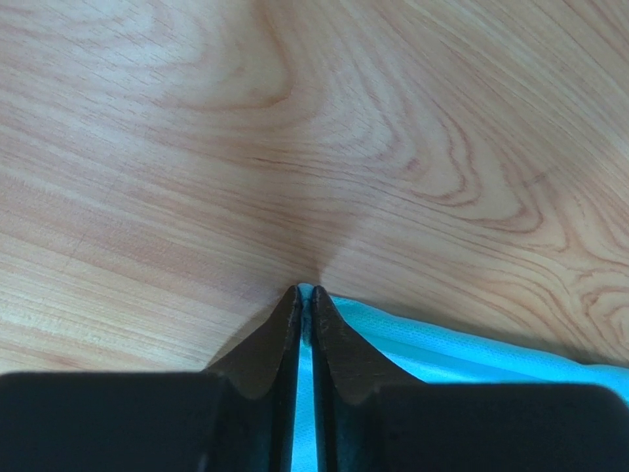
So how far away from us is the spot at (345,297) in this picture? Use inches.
6.2
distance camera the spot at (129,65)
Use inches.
4.1
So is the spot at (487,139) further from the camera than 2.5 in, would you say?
Yes.
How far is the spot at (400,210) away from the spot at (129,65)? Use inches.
3.5
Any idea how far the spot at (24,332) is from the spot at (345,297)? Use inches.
4.5
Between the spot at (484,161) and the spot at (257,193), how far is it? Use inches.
2.8
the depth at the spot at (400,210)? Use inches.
5.5
